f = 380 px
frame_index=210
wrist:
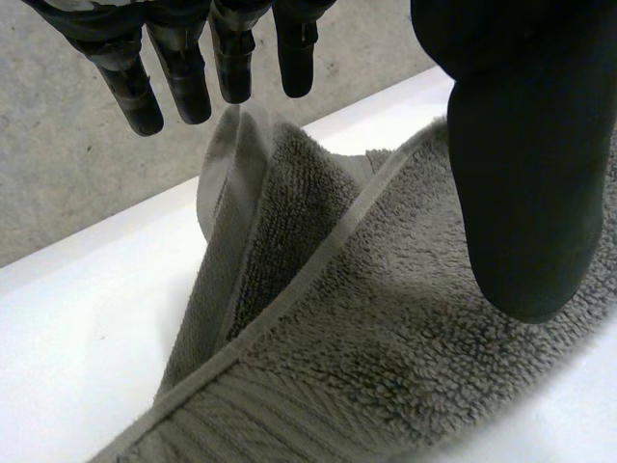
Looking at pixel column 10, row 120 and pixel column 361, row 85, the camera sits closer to pixel column 10, row 120.
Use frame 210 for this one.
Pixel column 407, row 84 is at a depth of 721 mm.
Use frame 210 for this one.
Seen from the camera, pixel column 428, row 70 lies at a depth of 770 mm.
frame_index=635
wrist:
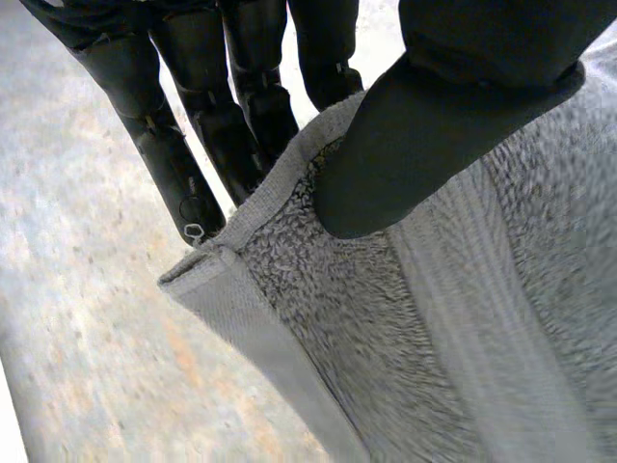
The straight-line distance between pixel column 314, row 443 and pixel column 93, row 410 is 314 mm.
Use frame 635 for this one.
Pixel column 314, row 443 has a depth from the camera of 494 mm.
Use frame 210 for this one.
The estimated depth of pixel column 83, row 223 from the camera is 554 mm.
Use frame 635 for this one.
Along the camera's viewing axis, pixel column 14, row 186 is 690 mm out.
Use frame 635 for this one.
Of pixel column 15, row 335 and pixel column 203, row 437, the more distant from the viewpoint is pixel column 15, row 335.
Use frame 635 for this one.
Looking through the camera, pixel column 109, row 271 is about 617 mm away.
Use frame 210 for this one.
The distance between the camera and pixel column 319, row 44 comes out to 655 mm.
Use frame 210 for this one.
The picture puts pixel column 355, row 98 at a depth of 713 mm.
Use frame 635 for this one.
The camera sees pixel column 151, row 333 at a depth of 572 mm.
